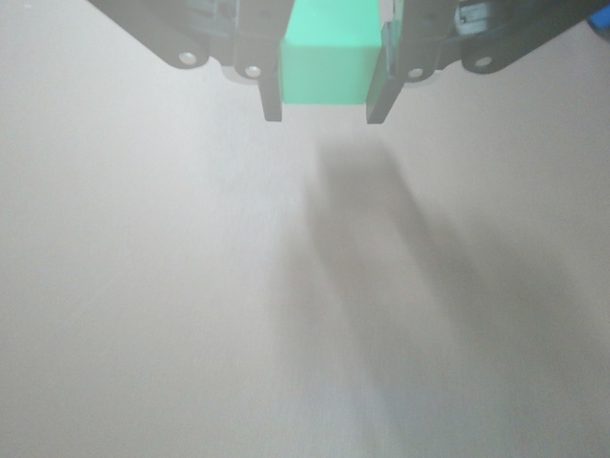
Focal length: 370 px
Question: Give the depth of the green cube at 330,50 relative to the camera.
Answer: ~4.9 inches

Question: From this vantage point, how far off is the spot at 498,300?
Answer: ~6.7 inches

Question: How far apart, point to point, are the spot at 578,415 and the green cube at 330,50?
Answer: ~7.0 inches

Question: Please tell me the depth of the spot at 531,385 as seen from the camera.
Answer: ~6.2 inches

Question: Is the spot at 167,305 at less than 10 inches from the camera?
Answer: yep

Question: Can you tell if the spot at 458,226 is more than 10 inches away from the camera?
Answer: nope

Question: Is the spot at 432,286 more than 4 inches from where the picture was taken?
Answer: yep

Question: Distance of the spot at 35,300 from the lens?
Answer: ~7.3 inches

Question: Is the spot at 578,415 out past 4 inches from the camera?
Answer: yep

